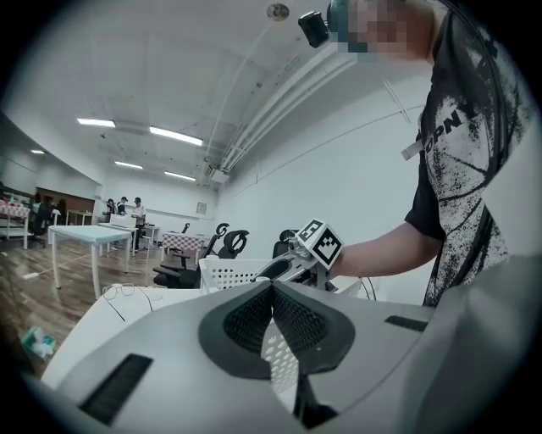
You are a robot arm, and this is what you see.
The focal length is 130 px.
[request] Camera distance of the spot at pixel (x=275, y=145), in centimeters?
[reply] ~225.6 cm
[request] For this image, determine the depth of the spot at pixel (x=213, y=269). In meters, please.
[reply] ~0.296 m
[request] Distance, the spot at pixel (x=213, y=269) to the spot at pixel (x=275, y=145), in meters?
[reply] ~2.500 m
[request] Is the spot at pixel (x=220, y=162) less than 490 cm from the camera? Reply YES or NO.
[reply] YES
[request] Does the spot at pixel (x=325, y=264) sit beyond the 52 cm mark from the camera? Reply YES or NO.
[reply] NO
